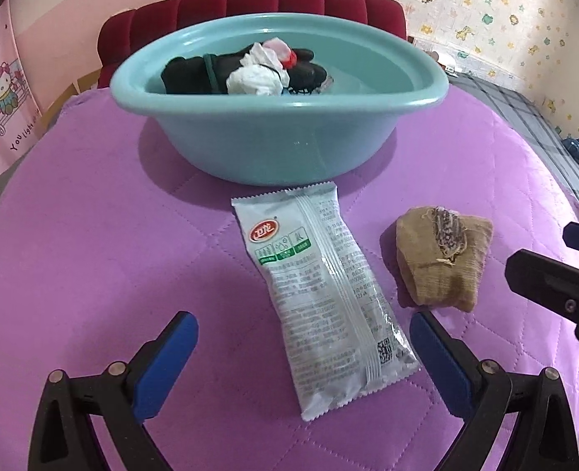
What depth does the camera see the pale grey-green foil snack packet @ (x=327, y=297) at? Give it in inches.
About 4.8 in from the camera.

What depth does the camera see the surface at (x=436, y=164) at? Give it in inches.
About 7.9 in from the camera.

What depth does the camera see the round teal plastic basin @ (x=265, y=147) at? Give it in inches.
About 4.7 in from the camera.

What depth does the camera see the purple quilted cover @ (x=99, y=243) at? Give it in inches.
About 5.7 in from the camera.

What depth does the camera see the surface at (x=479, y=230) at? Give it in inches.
About 4.5 in from the camera.

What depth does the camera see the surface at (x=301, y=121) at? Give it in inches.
About 3.7 in from the camera.

